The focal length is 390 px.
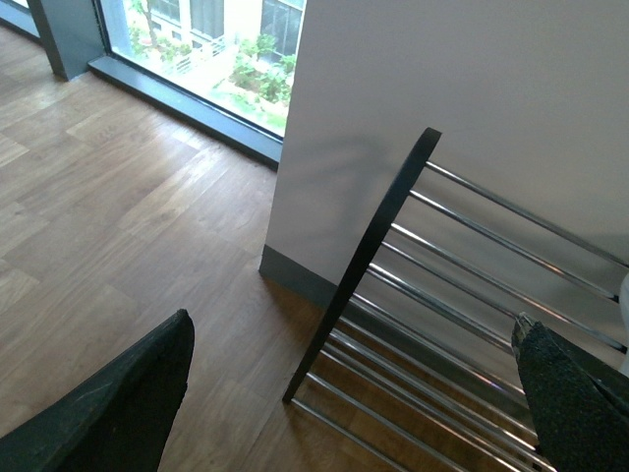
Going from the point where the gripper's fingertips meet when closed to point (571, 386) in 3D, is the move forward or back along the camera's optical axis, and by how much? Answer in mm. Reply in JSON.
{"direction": "back", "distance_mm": 24}

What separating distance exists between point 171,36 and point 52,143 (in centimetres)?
45.7

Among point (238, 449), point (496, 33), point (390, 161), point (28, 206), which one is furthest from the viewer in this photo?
point (28, 206)

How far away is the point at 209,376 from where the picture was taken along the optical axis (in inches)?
28.19

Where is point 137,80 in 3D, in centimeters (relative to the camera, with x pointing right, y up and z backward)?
(-54.7, 49.8, -120.5)

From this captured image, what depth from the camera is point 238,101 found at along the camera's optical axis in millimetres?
1169

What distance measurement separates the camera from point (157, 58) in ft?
4.064

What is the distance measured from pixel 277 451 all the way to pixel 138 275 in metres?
0.448

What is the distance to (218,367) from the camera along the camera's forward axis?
2.390 ft

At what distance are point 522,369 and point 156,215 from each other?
94.2 cm

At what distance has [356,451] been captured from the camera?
0.680 metres

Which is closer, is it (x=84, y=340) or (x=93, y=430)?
(x=93, y=430)

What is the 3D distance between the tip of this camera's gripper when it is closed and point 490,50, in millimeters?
385

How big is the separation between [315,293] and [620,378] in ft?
2.445

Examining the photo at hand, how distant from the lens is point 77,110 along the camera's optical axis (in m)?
1.113

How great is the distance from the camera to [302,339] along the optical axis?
2.594 ft

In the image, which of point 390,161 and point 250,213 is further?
point 250,213

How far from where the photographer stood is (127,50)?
125.3 cm

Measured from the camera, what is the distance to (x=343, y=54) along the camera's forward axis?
46.0 centimetres

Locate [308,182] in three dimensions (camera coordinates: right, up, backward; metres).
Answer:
(-0.009, 0.093, -0.622)

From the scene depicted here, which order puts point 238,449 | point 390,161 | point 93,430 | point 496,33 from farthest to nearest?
point 238,449, point 390,161, point 496,33, point 93,430

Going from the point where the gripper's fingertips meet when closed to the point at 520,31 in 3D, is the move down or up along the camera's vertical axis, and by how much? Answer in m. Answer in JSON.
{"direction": "up", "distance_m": 0.215}

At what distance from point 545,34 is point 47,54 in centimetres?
133.6

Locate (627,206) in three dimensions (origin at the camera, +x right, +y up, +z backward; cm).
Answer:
(32.5, 3.6, -40.2)

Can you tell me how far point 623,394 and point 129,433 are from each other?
0.089 m

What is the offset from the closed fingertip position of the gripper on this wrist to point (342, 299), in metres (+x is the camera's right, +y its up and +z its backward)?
(0.021, -0.040, -0.314)

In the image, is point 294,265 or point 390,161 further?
point 294,265
